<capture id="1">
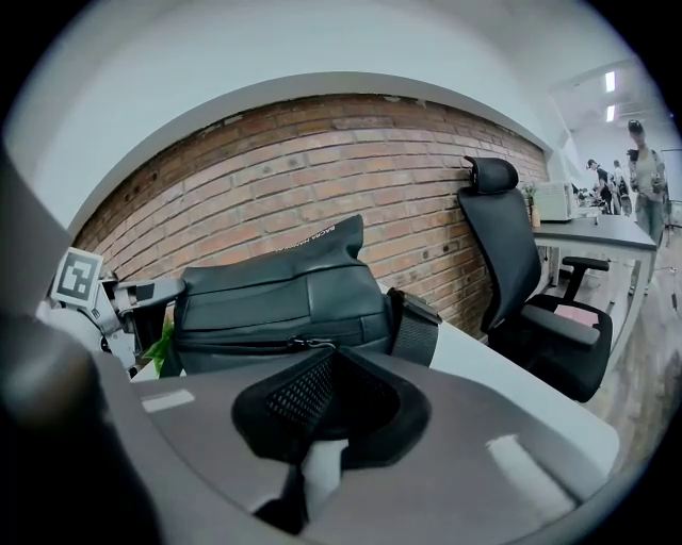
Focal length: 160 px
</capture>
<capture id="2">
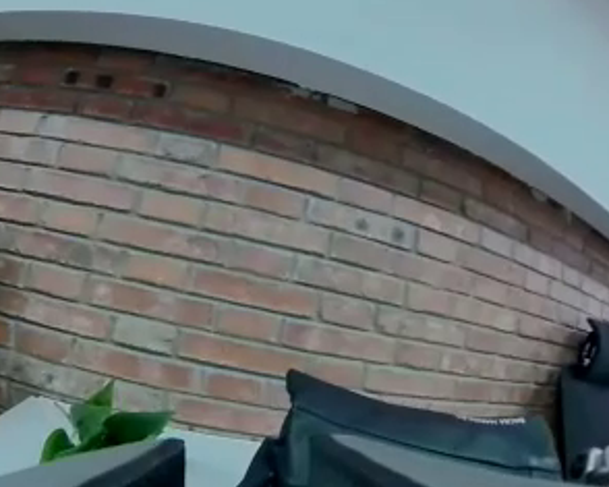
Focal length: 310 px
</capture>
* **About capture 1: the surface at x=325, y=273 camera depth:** 12.2 cm
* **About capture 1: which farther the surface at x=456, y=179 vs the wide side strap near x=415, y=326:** the surface at x=456, y=179
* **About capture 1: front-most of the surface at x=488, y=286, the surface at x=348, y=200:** the surface at x=348, y=200
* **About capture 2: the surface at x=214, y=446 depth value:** 44.7 cm
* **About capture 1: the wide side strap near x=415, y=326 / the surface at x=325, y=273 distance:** 7.7 cm
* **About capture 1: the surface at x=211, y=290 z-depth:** 16.7 cm
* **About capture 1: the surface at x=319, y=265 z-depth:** 12.6 cm
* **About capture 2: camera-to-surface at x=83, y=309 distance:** 44.6 cm
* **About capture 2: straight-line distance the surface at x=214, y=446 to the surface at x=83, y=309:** 33.2 cm
